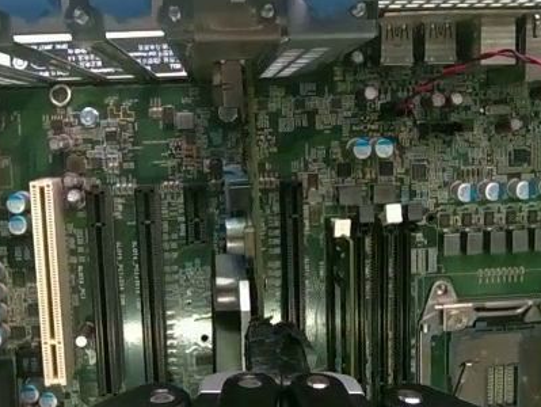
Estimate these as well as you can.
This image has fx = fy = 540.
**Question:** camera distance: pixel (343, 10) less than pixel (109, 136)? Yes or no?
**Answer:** yes

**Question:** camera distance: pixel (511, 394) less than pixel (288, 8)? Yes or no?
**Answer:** no

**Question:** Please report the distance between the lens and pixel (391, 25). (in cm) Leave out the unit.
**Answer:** 20.9

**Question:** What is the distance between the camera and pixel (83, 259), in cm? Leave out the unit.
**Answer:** 22.8

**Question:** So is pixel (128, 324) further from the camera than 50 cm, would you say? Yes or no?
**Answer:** no

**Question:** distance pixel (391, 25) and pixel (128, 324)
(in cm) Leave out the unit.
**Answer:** 16.7

